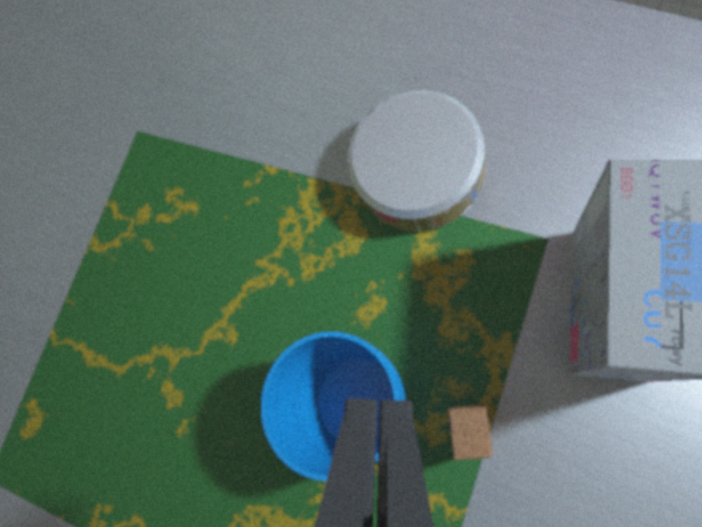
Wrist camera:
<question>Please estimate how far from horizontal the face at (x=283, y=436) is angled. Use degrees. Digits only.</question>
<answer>86</answer>
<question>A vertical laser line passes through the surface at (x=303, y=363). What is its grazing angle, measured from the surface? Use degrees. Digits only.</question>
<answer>7</answer>
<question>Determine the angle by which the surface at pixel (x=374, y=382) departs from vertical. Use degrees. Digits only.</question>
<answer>90</answer>
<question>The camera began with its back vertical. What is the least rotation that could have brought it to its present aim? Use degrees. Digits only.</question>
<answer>70</answer>
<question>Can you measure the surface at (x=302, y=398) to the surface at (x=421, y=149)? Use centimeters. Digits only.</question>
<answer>16.7</answer>
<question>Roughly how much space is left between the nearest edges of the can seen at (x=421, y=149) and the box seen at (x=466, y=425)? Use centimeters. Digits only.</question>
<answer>11.1</answer>
